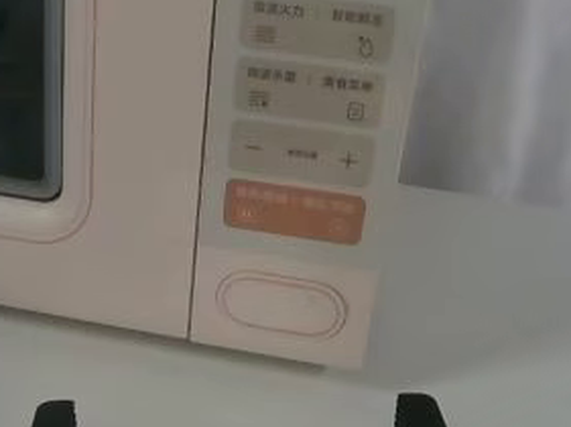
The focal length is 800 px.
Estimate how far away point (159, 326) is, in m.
0.38
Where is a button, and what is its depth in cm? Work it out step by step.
Pixel: (265, 301)
Opposite edges: (219, 292), (347, 316)
Size in the image = √((347 − 219)² + (316 − 292)²) = 130 px
True size ≈ 5.7 cm
Distance = focal length × true size / size in the image = 800 × 5.7 / 130 = 35.1 cm
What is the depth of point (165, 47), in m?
0.32
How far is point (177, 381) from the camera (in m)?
0.37
